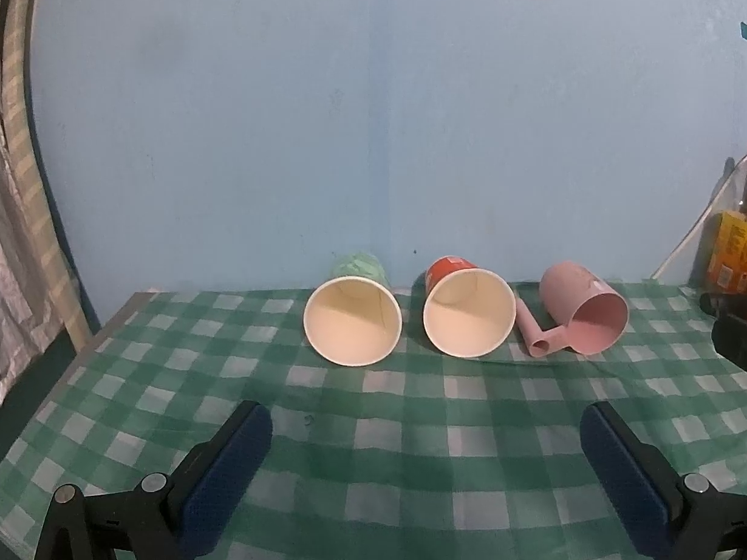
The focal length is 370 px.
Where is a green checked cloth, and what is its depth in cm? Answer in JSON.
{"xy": [424, 519], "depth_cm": 20.5}
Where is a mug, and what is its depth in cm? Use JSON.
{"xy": [566, 294], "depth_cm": 36.8}
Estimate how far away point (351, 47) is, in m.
0.339
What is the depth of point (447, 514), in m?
0.209
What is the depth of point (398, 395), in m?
0.307
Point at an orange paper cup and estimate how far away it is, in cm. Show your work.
Position in the image: (468, 310)
Opposite edges: (466, 358), (473, 263)
Apparent span = sqrt((473 - 466)**2 + (358 - 263)**2) = 95 px
Real span ~ 9.3 cm
Depth = focal length * real span / apparent span = 370 * 9.3 / 95 = 36.2 cm
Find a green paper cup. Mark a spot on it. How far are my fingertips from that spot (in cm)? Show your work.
Where the fingertips would meet: at (422, 391), depth ~ 13.1 cm
Green paper cup: at (353, 319), depth ~ 37.0 cm
Ahead = object depth - fingertip depth = 37.0 - 13.1 = 23.9 cm
Right of the fingertips ~ -7.0 cm
Down from the fingertips ~ -0.9 cm
Total distance = sqrt(ahead**2 + right**2 + down**2) = sqrt(23.9**2 + (-7.0)**2 + (-0.9)**2) = 24.9 cm
